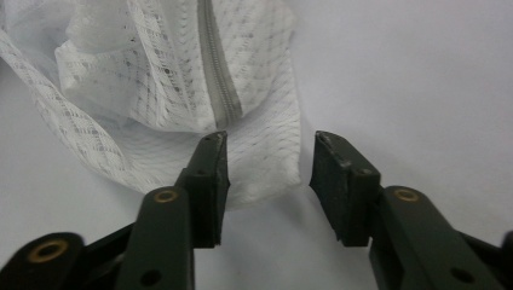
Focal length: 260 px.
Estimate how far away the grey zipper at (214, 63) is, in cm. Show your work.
True size ~ 1.2 cm
Endpoints: (203, 66), (225, 61)
Size in pixels = sqrt((225 - 203)**2 + (66 - 61)**2) = 23 px
Depth = focal length * true size / size in pixels = 260 * 1.2 / 23 = 13.6 cm
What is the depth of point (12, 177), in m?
0.179
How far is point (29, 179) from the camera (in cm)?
17.3
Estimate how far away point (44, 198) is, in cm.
16.3
